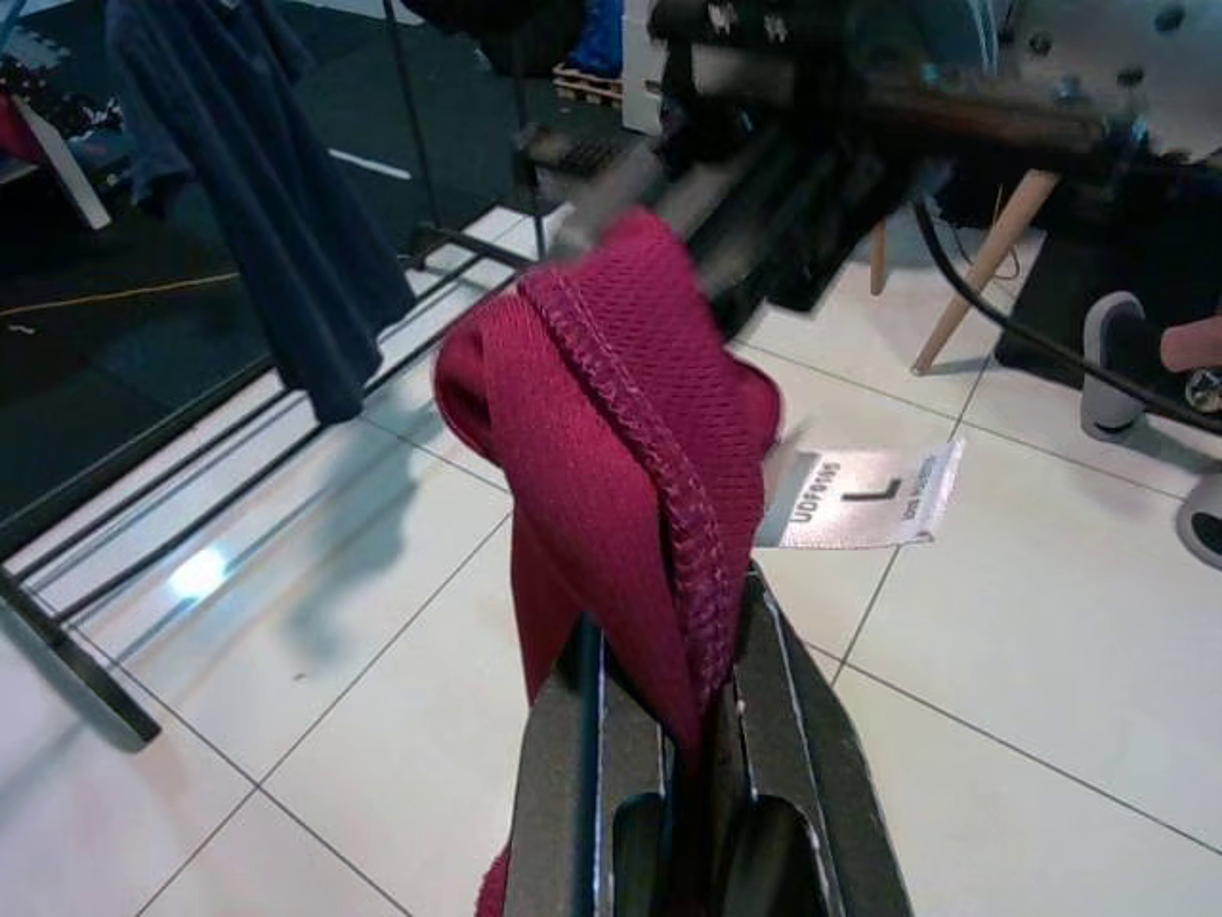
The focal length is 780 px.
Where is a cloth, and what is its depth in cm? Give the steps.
Location: (592, 381)
Endpoints: (567, 266), (705, 711)
Apparent span = sqrt((705 - 567)**2 + (711 - 266)**2) = 466 px
Real span ~ 5.1 cm
Depth = focal length * real span / apparent span = 780 * 5.1 / 466 = 8.5 cm
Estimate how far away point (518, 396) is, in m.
0.084
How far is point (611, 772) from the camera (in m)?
0.067
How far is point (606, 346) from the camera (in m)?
0.085
